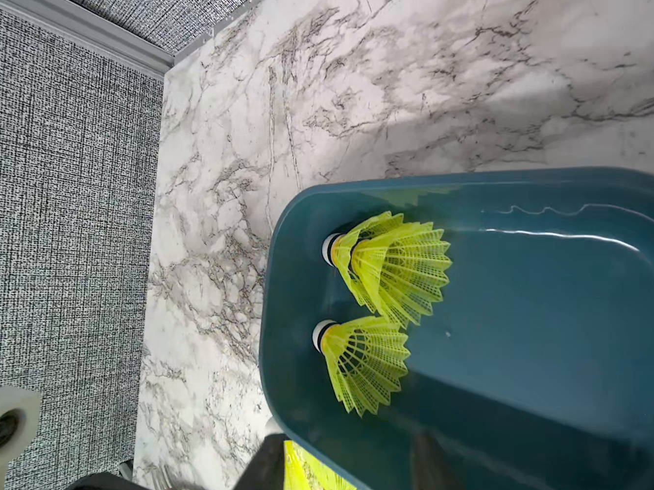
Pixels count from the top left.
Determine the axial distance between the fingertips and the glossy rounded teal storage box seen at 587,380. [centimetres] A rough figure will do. 7 centimetres
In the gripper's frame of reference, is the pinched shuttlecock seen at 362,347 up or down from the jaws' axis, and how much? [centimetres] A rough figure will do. 8 centimetres down
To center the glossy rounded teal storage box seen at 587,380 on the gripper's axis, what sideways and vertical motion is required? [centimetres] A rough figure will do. 13 centimetres to the right, 4 centimetres down
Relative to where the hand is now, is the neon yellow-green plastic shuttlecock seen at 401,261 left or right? right
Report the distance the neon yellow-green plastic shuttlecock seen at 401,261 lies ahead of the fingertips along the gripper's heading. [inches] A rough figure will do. 5 inches
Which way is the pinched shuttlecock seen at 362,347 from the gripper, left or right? right
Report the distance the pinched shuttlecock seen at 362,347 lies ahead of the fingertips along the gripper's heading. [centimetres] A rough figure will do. 14 centimetres
